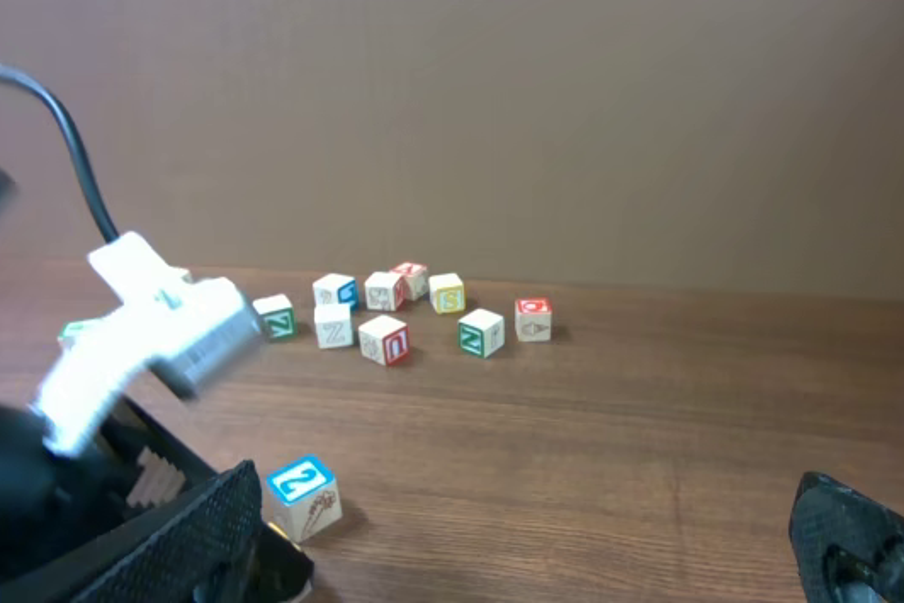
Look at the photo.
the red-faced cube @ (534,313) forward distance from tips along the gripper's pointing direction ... 15 inches
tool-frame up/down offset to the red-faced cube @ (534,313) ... down: 6 inches
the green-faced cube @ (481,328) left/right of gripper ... left
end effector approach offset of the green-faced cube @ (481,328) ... 14 inches
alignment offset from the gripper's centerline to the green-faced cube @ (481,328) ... left: 2 inches and down: 6 inches
